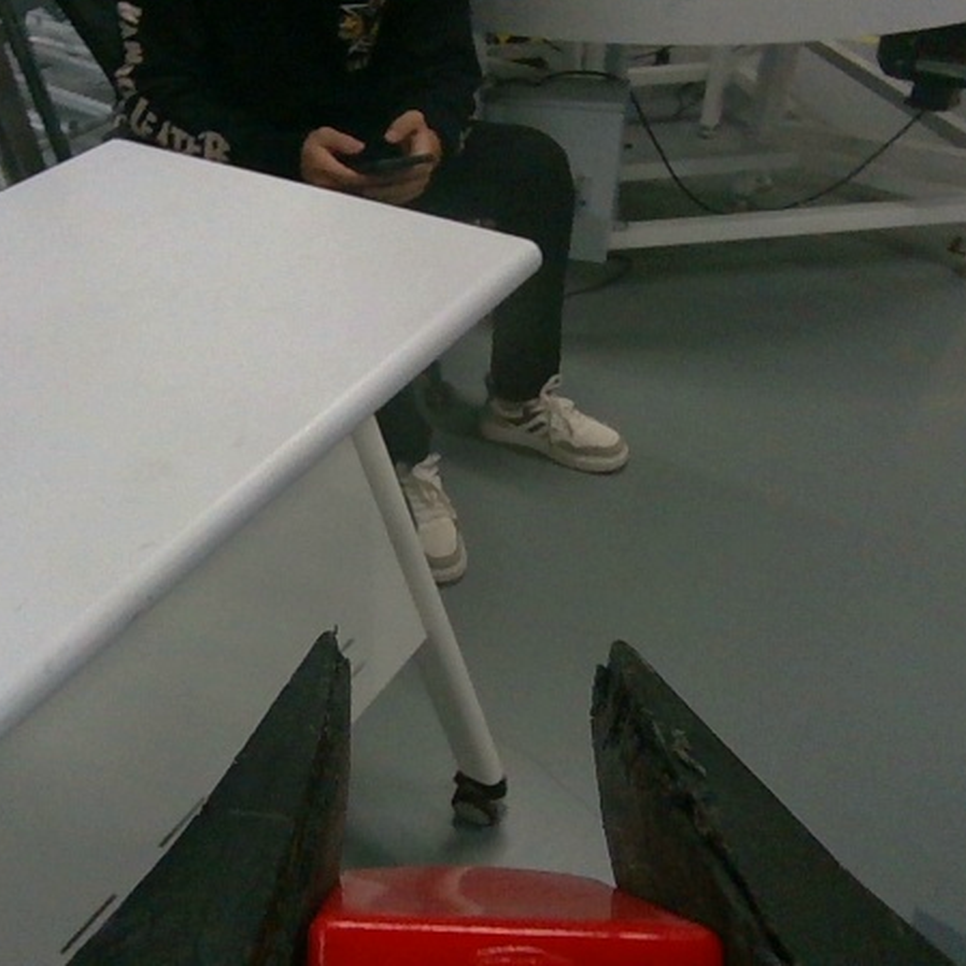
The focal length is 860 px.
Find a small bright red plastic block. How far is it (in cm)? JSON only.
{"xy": [543, 924], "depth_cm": 6.9}
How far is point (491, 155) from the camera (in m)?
1.251
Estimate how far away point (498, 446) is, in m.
1.605
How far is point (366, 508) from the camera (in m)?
0.783
